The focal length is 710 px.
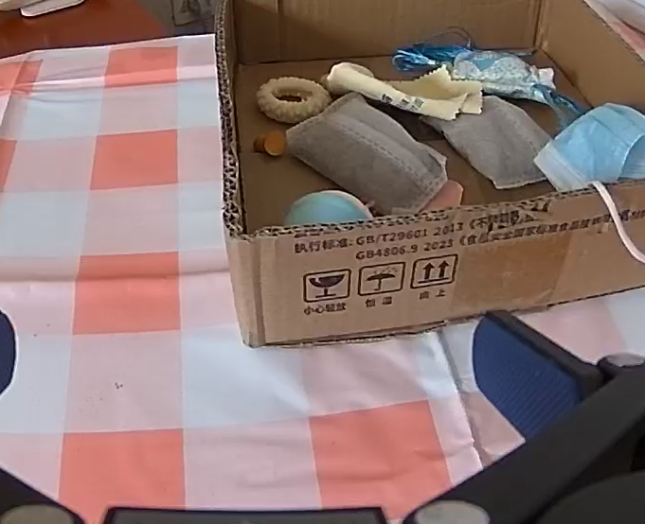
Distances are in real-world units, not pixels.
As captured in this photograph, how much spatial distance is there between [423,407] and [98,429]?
14.9cm

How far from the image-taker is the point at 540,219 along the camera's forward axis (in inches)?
11.99

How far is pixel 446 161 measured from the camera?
391 mm

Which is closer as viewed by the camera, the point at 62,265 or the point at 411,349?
the point at 411,349

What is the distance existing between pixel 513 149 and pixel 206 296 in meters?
0.193

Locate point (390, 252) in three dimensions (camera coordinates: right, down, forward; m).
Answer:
(0.029, -0.004, 0.302)

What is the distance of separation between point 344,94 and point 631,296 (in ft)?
0.699

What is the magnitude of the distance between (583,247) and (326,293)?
0.411ft

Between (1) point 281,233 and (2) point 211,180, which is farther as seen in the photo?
(2) point 211,180

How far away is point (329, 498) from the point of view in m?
0.289

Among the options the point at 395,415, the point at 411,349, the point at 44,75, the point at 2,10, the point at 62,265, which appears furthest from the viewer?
the point at 2,10

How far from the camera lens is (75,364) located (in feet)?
1.080

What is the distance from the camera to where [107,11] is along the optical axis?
2.297ft

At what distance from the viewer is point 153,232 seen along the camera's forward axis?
1.294 ft

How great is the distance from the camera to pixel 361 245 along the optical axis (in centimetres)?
29.6

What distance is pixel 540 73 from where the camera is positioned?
449mm

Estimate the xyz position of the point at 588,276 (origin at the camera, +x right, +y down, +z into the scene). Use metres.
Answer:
(0.135, 0.011, 0.341)

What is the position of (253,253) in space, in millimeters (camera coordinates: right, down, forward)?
(-28, -4, 289)

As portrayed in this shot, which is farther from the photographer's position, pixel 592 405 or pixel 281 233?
pixel 281 233

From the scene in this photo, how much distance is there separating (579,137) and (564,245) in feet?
0.246

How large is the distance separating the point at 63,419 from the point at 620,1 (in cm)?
59.1

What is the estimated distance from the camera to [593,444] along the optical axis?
0.079 metres

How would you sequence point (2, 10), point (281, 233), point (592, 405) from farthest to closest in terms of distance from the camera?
point (2, 10) > point (281, 233) > point (592, 405)
